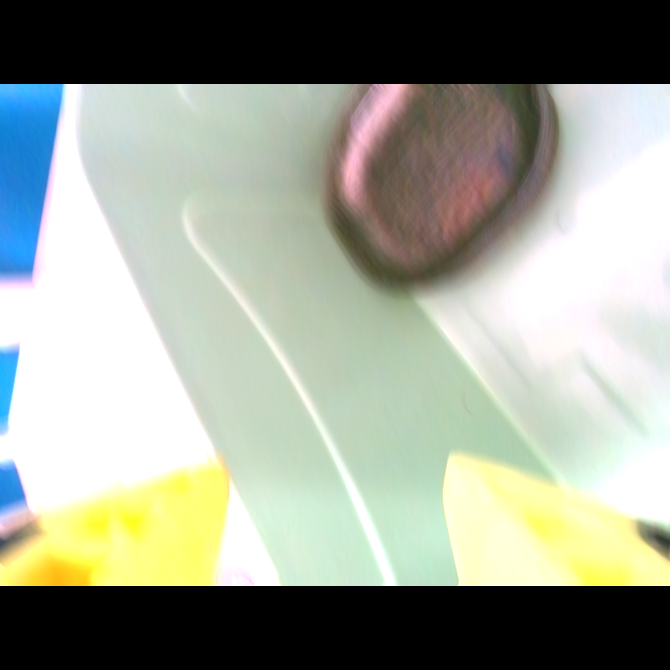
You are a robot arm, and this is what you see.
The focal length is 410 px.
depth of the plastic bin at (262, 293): 8.8 inches
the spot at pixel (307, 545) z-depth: 6.1 inches
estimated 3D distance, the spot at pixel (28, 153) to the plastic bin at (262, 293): 13.8 inches
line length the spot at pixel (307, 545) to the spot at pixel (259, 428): 1.9 inches
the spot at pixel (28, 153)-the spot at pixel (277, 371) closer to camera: the spot at pixel (277, 371)
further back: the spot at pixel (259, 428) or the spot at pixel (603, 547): the spot at pixel (259, 428)
